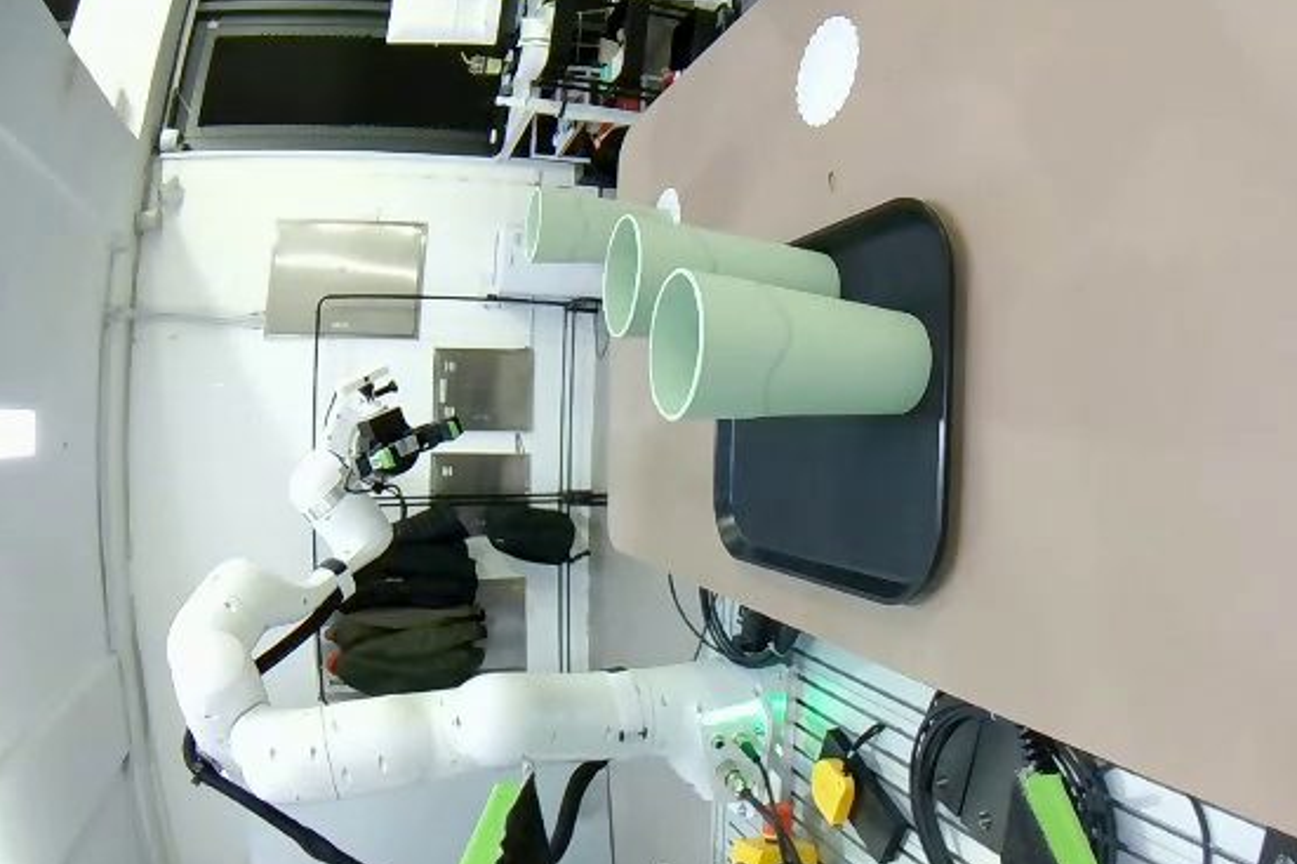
> Considering only width, is the cup narrow enough to pass between fingers opened to 200 millimetres?
Yes
> Toward the cup near (x=742, y=349), how far does the black tray near (x=832, y=500) need to go in each camera direction: left/right, up/down, forward/back? [mm]
64 to the left / 68 up / 185 back
